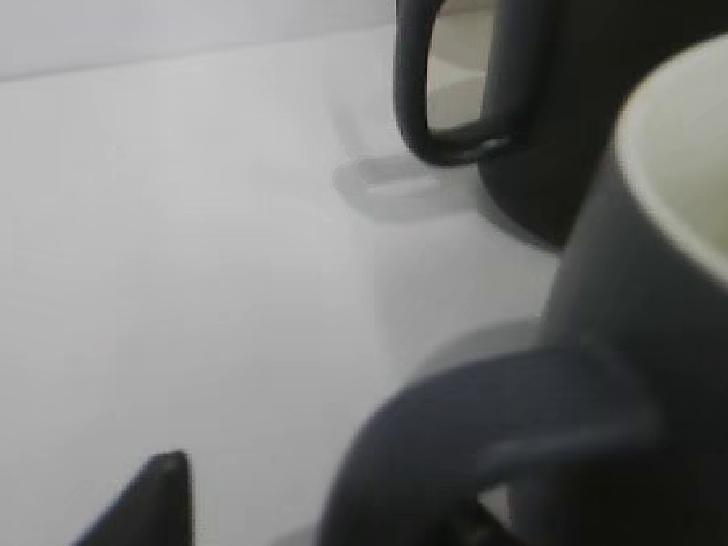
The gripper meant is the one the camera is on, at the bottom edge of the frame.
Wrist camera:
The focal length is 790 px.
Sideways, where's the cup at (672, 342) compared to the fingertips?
40 mm to the right
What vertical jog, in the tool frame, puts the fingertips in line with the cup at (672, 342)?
42 mm up
